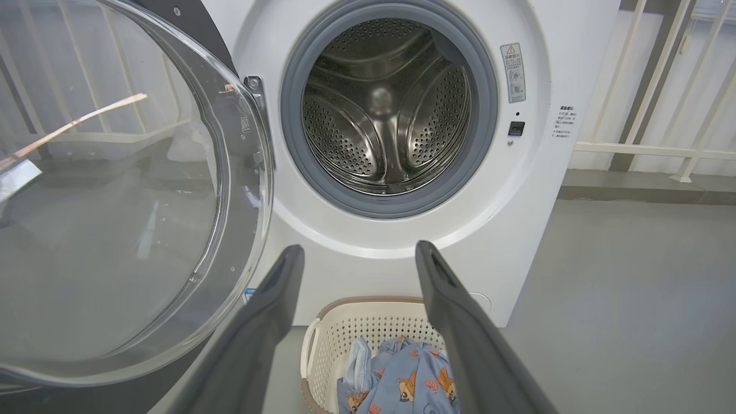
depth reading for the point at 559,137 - 42 cm
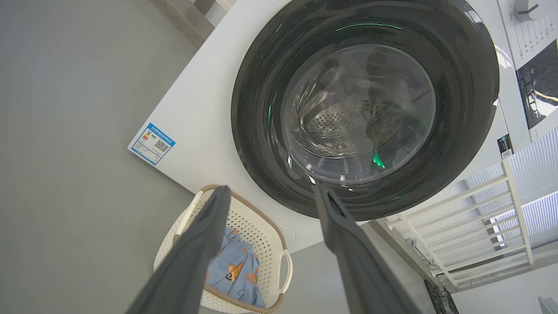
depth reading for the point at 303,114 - 45 cm
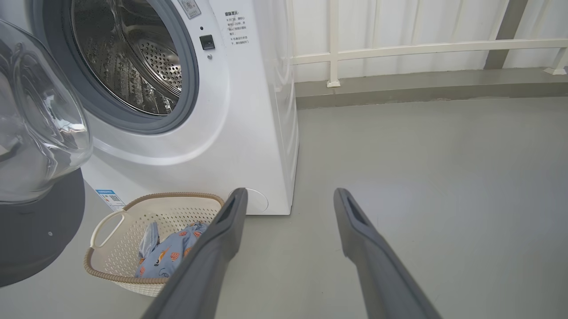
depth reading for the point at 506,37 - 93 cm
